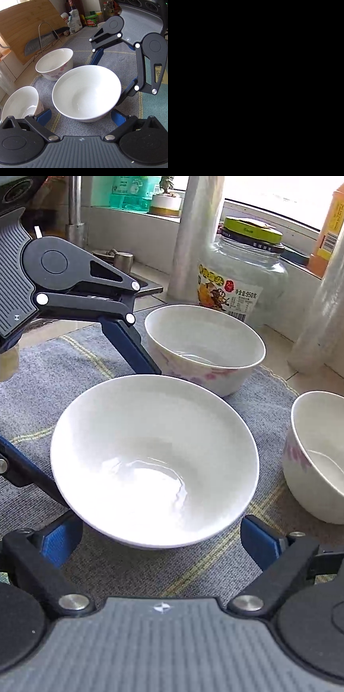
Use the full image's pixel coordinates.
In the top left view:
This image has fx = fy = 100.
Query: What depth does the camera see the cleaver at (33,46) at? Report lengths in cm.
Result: 30.4 centimeters
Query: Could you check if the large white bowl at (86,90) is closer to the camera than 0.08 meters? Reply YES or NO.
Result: NO
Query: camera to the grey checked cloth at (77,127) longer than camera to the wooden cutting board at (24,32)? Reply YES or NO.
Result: NO
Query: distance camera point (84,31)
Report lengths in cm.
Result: 53.4 centimeters
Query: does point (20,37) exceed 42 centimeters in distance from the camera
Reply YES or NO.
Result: NO
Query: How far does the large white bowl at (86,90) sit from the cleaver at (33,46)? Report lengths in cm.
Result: 27.0 centimeters
